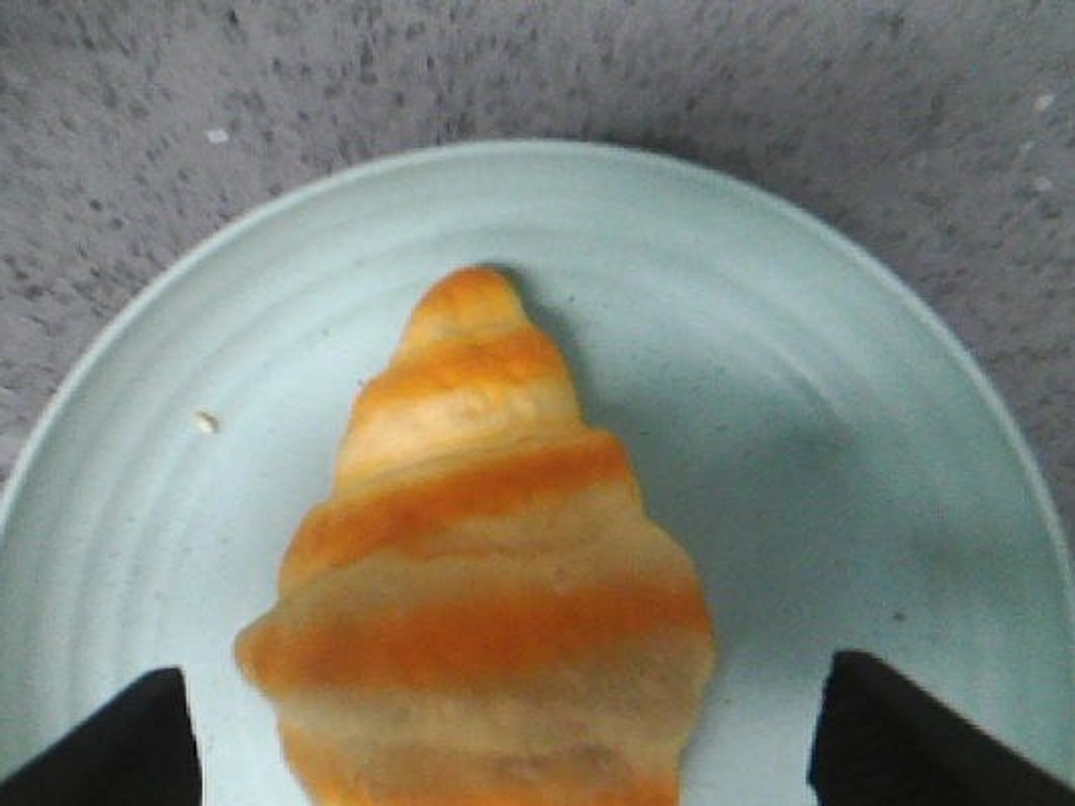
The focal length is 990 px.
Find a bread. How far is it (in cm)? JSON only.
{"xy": [480, 649], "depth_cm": 15.9}
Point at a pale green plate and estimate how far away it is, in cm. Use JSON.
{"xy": [835, 383], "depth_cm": 20.7}
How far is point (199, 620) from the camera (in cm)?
20.5
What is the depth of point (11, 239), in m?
0.213
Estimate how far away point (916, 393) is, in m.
0.199
